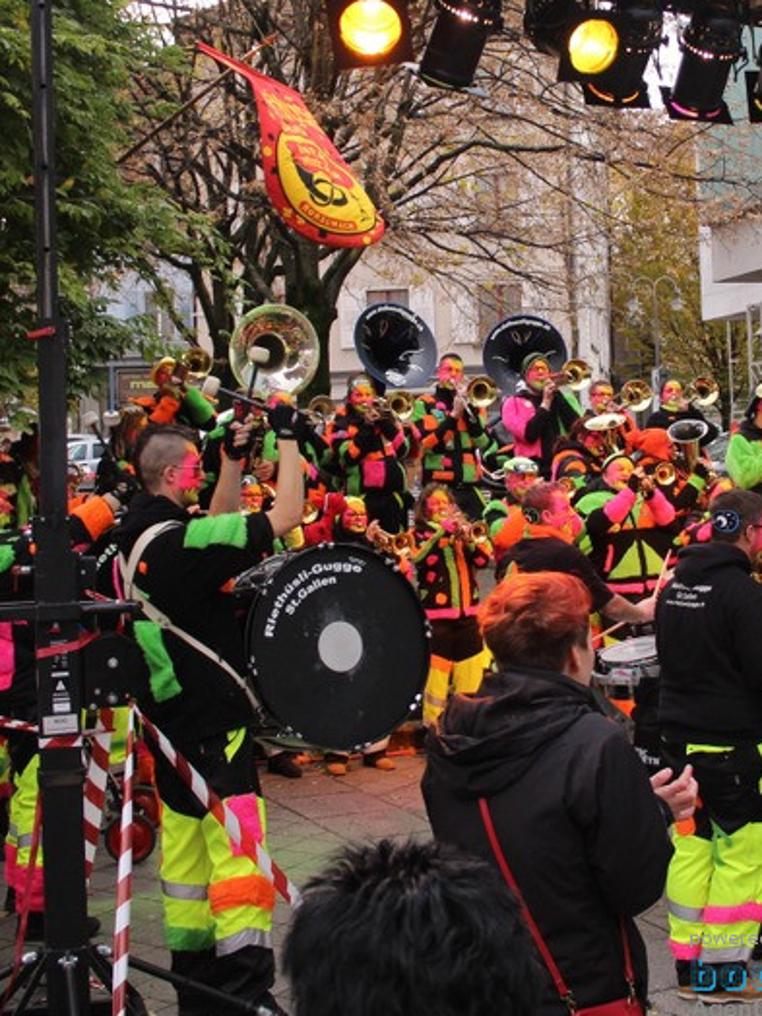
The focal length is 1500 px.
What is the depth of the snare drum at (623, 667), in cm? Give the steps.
Endpoints: (628, 636), (628, 699)
True span ~ 28.2 cm
Span in pixels = 699 - 636 = 63 px
Distance = focal length * true span / span in pixels = 1500 * 28.2 / 63 = 671.4 cm
